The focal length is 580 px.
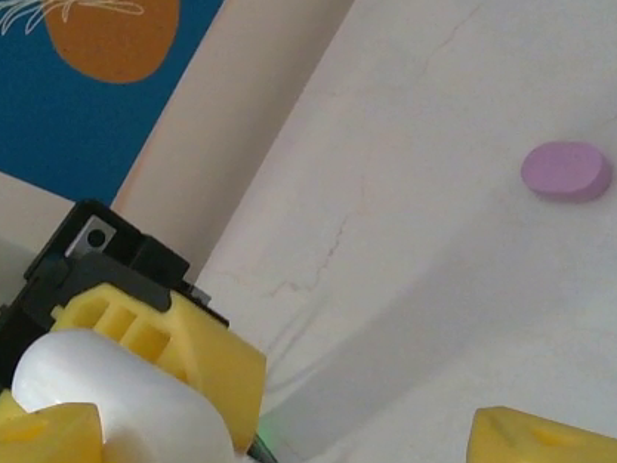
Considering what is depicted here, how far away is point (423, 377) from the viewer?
1.554 ft

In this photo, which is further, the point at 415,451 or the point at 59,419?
the point at 415,451

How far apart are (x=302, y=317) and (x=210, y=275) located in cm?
19.1

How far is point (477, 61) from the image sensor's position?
0.56 m

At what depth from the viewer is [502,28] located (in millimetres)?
547

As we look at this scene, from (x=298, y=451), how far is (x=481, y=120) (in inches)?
13.58

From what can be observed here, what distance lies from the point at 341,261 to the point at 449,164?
0.14 meters

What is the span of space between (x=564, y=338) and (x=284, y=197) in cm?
36.6

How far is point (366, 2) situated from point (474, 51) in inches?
8.22

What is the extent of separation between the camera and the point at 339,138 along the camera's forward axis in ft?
2.16

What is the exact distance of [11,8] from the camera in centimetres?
58.8

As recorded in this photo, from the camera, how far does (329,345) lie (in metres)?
0.56

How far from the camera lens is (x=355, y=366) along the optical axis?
526 millimetres

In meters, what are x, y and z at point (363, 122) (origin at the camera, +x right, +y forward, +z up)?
(0.059, 0.639, 0.120)

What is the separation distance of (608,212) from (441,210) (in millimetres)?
140

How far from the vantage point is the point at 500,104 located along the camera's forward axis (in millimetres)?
517

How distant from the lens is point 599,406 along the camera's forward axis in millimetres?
378

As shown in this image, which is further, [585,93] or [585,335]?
[585,93]

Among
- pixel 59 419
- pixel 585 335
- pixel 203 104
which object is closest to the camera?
pixel 59 419

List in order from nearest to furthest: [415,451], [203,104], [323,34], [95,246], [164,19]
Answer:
[95,246], [415,451], [164,19], [203,104], [323,34]

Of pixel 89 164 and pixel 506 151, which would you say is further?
pixel 89 164

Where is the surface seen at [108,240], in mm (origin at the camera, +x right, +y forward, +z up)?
(-66, 189, -3)

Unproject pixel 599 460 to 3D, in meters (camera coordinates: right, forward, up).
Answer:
(0.036, 0.073, -0.028)
